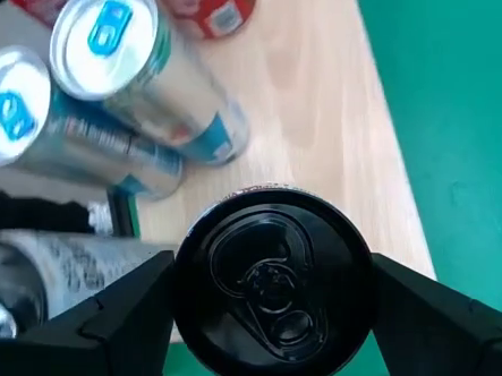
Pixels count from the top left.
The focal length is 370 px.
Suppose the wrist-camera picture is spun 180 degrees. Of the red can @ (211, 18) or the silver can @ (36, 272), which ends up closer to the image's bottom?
the red can
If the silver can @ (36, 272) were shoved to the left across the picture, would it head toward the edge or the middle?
the edge
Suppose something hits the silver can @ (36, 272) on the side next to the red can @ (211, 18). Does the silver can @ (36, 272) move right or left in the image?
left
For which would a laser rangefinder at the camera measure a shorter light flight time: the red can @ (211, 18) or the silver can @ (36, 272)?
the silver can
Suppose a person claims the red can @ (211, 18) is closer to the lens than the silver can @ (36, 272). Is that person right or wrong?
wrong
